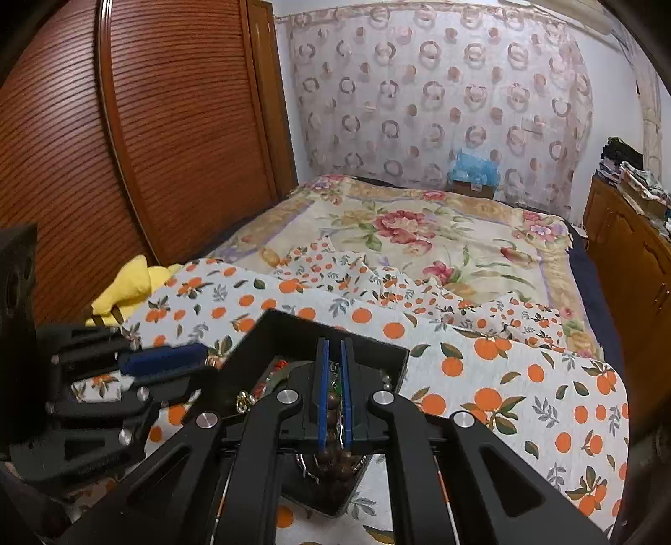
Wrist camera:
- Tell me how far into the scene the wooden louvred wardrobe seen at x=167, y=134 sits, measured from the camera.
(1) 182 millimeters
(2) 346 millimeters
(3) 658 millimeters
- 3
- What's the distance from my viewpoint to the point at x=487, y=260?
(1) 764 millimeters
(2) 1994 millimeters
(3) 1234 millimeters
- 1
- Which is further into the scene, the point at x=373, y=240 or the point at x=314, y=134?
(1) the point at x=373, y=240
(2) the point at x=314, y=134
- 2
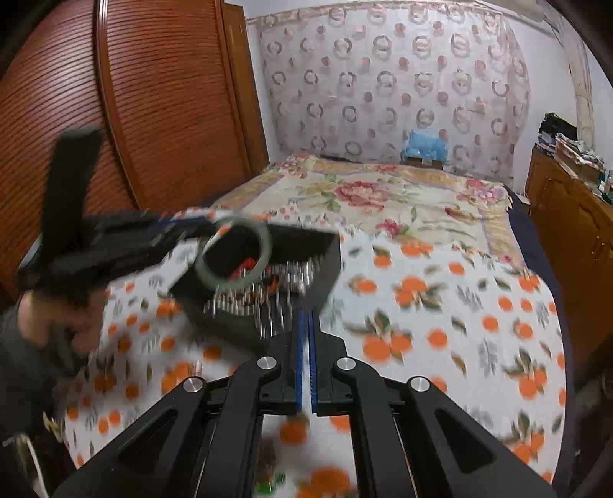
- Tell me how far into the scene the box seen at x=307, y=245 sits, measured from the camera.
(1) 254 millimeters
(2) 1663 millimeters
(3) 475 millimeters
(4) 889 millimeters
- 1
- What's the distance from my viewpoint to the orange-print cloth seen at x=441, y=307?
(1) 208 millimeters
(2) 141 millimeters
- 1
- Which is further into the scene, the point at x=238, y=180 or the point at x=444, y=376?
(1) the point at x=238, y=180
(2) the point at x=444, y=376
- 1
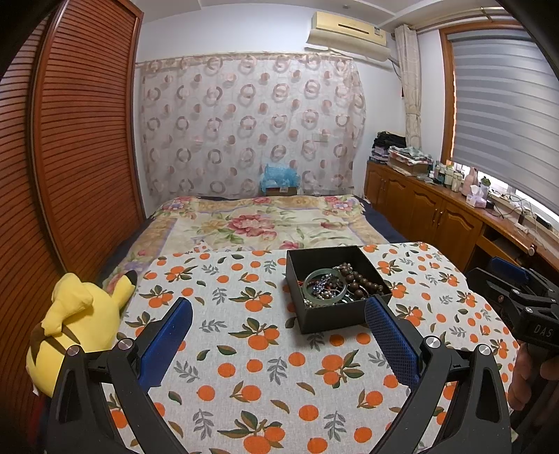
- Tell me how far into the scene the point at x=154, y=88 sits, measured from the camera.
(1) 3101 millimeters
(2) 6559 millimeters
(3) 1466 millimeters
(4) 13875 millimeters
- 3
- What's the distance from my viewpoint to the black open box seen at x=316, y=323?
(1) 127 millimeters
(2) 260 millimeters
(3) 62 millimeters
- 2
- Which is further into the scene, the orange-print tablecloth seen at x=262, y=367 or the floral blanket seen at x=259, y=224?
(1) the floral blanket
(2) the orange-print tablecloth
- 1
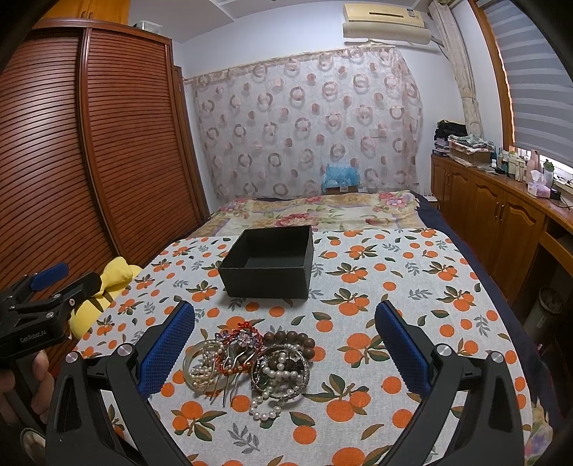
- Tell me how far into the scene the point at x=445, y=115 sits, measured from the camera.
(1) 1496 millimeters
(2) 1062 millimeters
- 1
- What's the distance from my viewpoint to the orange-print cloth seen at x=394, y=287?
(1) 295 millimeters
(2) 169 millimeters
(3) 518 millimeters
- 1
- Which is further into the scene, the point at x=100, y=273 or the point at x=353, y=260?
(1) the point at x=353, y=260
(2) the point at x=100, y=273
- 2
